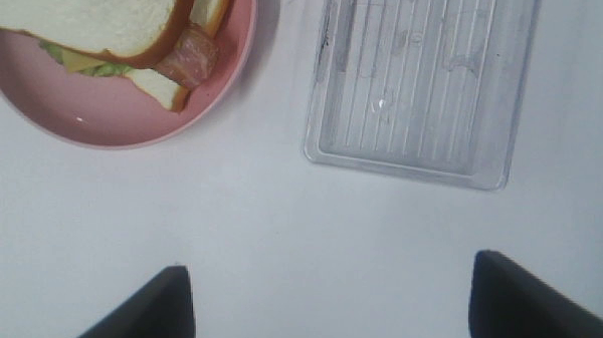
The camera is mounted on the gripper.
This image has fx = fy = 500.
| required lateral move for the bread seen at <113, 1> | left |
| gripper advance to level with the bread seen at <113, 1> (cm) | 23 |
